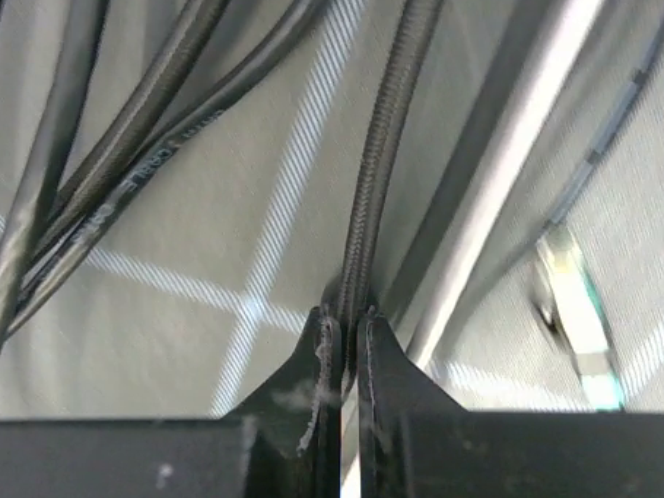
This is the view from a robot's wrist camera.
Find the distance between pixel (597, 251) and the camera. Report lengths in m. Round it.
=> Looks like 0.13 m.
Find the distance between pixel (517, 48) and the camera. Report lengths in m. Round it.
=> Looks like 0.12 m.
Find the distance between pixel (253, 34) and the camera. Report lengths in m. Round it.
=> Looks like 0.12 m.
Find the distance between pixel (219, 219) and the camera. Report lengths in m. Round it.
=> Looks like 0.14 m.
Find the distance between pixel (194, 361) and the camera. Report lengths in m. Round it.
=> Looks like 0.17 m.
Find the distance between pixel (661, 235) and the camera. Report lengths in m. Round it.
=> Looks like 0.13 m.
